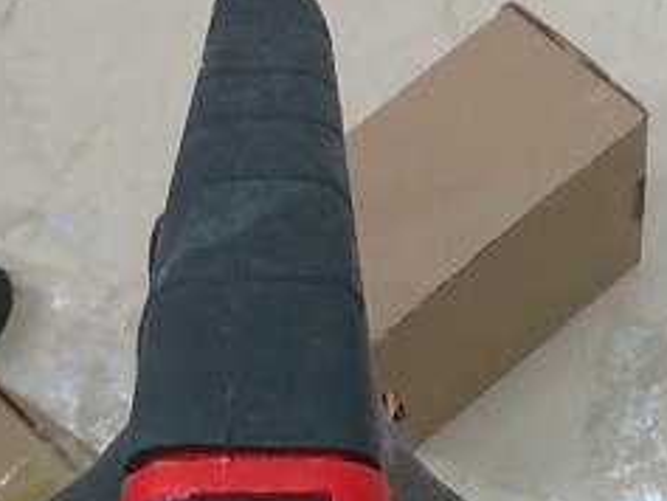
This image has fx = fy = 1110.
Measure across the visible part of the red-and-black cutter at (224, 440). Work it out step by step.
Real size ≈ 1.8 cm
Edges: (128, 452), (374, 424)
Size in the image = √((374 − 128)² + (452 − 424)²) = 248 px
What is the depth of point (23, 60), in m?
0.535
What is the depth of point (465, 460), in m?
0.392
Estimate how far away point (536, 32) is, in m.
0.339
